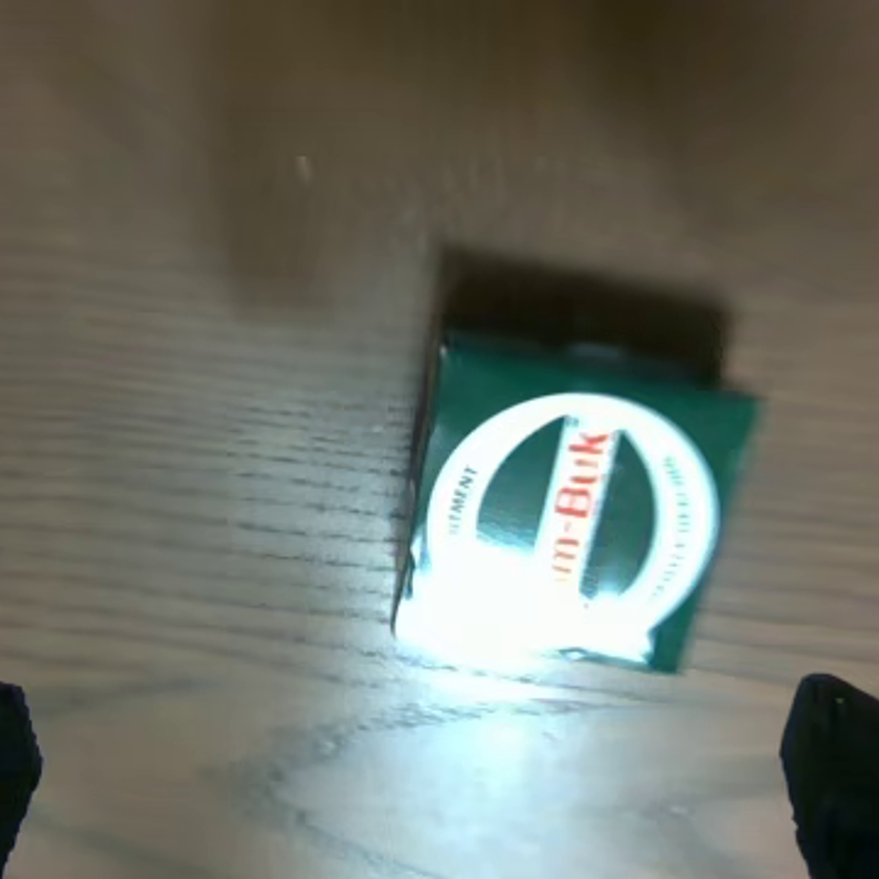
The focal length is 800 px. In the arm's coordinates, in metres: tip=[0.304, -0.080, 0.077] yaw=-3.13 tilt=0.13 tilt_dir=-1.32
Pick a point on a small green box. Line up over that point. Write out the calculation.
Small green box: pixel (582, 448)
Spot straight below the gripper: (397, 463)
Error right in the picture ≈ 0.035 m
Error up in the picture ≈ 0.014 m
Picture right, in the arm's axes = (cos(yaw), sin(yaw)) = (cos(-3.13), sin(-3.13)) = (-1.000, -0.012)
Picture up, in the arm's axes = (-sin(yaw), cos(yaw)) = (0.012, -1.000)
Move = error right * picture right + error up * picture up = 0.035 * (-1.000, -0.012) + 0.014 * (0.012, -1.000) = (-0.035, -0.014) m
Goal = tip + move = (0.304, -0.080) + (-0.035, -0.014) = (0.269, -0.094) m
Length of the move = sqrt((-0.035)^2 + (-0.014)^2) = 0.038 m
Lined up before the move (within 0.02 m)? 0.038 >= 0.02, so no
